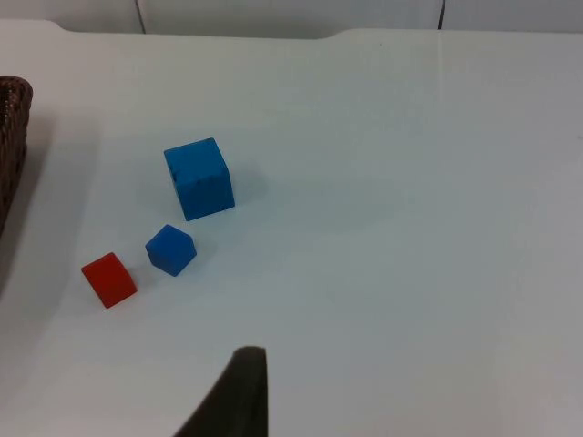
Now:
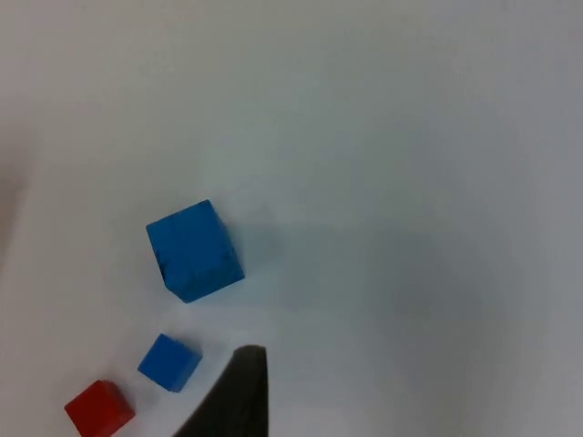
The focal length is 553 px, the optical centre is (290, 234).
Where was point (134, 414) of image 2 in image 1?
[136, 290]
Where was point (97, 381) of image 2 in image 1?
[111, 253]
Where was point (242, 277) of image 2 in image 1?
[233, 205]
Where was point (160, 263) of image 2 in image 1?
[172, 172]
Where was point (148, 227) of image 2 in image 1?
[165, 152]
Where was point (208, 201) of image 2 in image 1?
[212, 138]
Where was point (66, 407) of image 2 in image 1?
[83, 269]
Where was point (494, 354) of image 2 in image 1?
[430, 255]
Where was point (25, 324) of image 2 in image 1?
[50, 234]
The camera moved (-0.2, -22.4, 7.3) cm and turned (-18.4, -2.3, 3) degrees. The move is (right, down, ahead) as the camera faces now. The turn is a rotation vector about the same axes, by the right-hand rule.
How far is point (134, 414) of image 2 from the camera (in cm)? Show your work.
In image 1: (136, 290)
Lens distortion: small
With the camera's turn undone = (136, 290) rotated by (18.4, 2.3, -3) degrees = (156, 118)
Parallax in y = 118 - 414 = -296 px
Pixels from centre = 118 - 234 = -116 px
Depth = (focal length * move down - pixels from centre * move ahead) / parallax = (553 * (-22.4) - (-116) * 7.3) / (-296) = (-12387.2 - (-846.8)) / (-296) = -11540.4 / (-296) = 39.0 cm
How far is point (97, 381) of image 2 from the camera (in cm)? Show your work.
In image 1: (111, 253)
Lens distortion: small
With the camera's turn undone = (111, 253) rotated by (18.4, 2.3, -3) degrees = (125, 81)
Parallax in y = 81 - 381 = -300 px
Pixels from centre = 81 - 234 = -153 px
Depth = (focal length * move down - pixels from centre * move ahead) / parallax = (553 * (-22.4) - (-153) * 7.3) / (-300) = (-12387.2 - (-1116.9)) / (-300) = -11270.3 / (-300) = 37.6 cm
